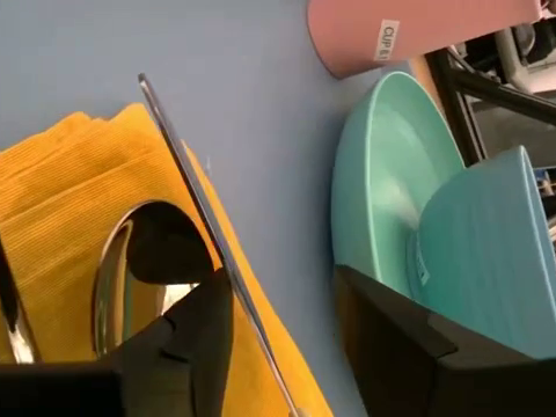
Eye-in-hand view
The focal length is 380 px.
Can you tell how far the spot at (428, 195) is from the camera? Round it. approx. 13 in
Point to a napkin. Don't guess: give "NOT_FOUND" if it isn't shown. (23, 221)
